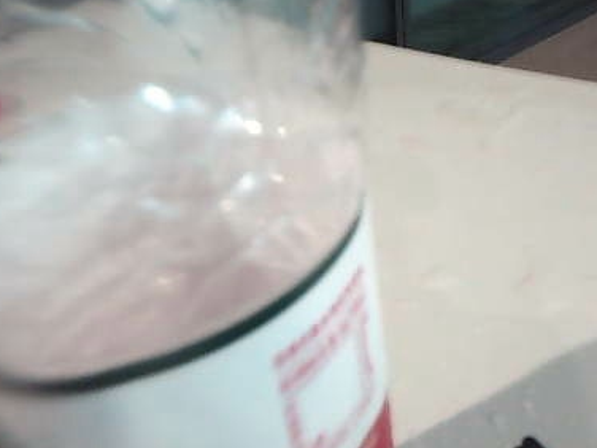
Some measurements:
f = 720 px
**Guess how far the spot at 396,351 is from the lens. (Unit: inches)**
9.6 in

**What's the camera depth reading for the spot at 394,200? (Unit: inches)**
12.3 in

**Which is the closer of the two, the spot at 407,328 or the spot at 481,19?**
The spot at 407,328

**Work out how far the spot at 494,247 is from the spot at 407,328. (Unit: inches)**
2.1 in

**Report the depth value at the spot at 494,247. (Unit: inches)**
11.0 in

